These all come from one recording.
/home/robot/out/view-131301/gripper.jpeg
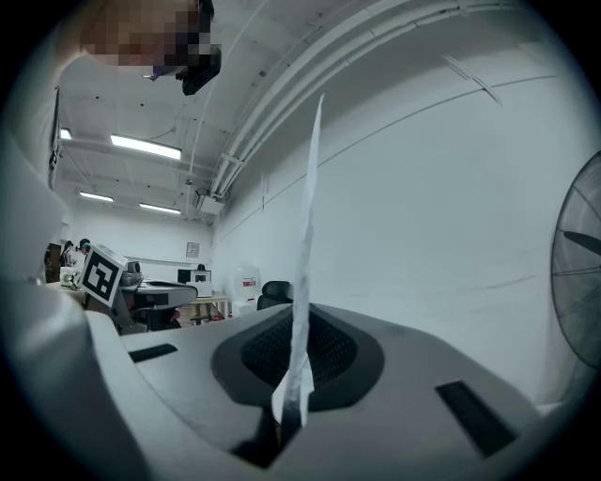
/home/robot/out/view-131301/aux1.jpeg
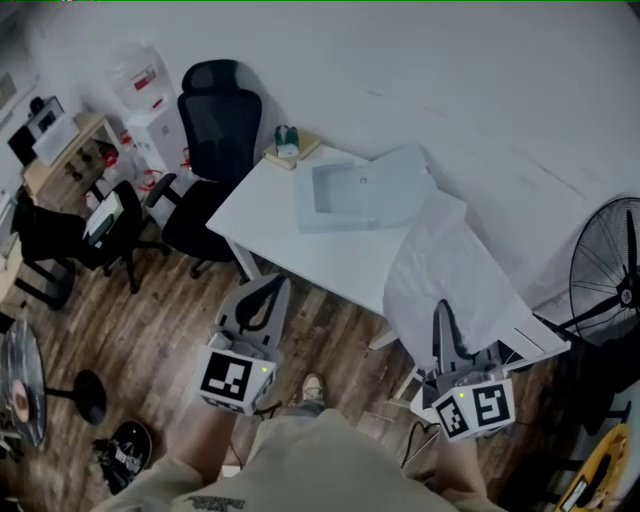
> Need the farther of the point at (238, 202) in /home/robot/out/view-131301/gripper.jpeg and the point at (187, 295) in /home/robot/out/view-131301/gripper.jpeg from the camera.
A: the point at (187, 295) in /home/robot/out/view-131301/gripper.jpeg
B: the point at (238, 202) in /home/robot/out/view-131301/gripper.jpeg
B
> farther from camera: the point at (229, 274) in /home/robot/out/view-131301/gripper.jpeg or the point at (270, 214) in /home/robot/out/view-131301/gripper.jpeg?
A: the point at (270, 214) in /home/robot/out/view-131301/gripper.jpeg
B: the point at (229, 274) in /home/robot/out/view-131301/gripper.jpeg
B
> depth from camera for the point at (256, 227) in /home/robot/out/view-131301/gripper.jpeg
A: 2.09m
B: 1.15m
A
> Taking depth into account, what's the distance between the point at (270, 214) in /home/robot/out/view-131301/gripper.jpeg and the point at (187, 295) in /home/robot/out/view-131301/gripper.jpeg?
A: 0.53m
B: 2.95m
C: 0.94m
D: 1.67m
D
